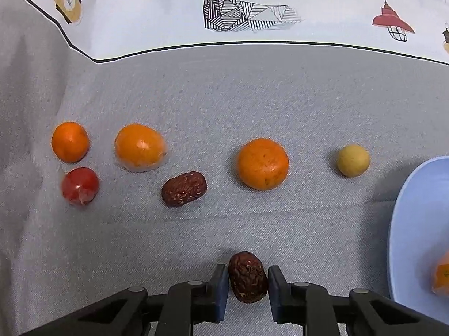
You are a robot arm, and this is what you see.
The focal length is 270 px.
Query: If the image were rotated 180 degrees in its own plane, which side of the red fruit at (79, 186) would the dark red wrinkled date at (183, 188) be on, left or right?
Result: left
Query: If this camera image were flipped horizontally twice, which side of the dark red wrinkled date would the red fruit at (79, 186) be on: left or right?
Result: left
